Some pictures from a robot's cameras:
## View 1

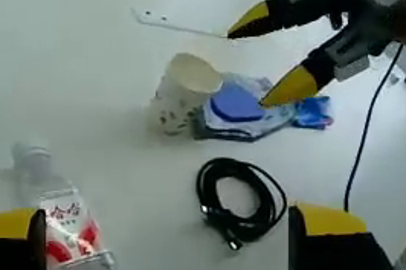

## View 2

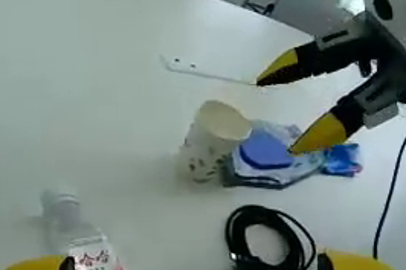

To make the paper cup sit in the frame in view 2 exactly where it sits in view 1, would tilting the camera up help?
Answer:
no
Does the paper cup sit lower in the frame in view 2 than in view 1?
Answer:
yes
